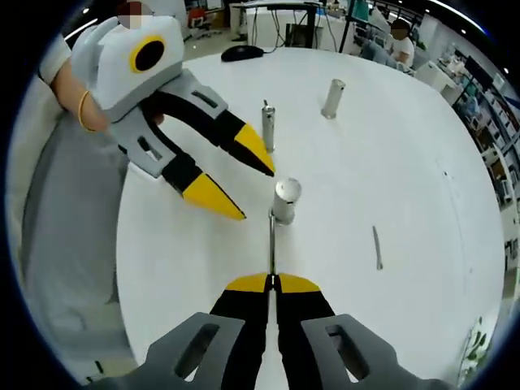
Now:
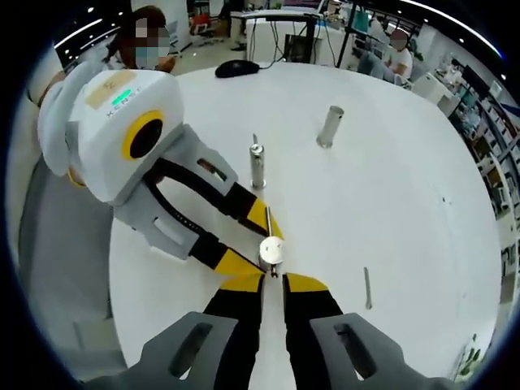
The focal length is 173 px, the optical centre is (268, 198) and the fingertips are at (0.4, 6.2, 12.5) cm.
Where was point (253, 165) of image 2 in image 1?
[264, 124]
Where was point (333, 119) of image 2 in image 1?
[335, 91]
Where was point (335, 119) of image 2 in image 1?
[338, 90]
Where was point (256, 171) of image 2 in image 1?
[267, 130]
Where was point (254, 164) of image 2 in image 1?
[265, 123]
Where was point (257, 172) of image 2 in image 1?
[268, 132]
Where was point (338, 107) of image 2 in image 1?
[340, 80]
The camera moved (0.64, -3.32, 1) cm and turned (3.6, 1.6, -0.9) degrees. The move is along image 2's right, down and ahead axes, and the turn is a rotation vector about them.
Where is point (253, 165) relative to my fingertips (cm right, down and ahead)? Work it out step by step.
Same point in image 1: (264, 124)
Lens distortion: too large to triangulate
Depth ≈ 16.6 cm
Right of the camera = (x − centre x) × depth ÷ focal length = (253 − 268) × 16.6 ÷ 173 = -1.4 cm
Down from the camera = (y − centre y) × depth ÷ focal length = (165 − 198) × 16.6 ÷ 173 = -3.2 cm
From the fingertips = (right, down, depth) − fingertips = (-1.4, -3.2, 16.6) − (0.4, 6.2, 12.5) = (-1.8, -9.4, 4.1) cm
Between the fingers? no
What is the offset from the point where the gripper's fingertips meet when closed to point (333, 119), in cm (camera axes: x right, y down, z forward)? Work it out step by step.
Same point in image 1: (335, 91)
Lens distortion: too large to triangulate
Depth ≈ 19.2 cm
Right of the camera ≈ 8.3 cm
Down from the camera ≈ -10.1 cm
From the fingertips = (right, down, depth) − fingertips = (8.3, -10.1, 19.2) − (0.4, 6.2, 12.5) = (7.9, -16.3, 6.7) cm
Between the fingers? no
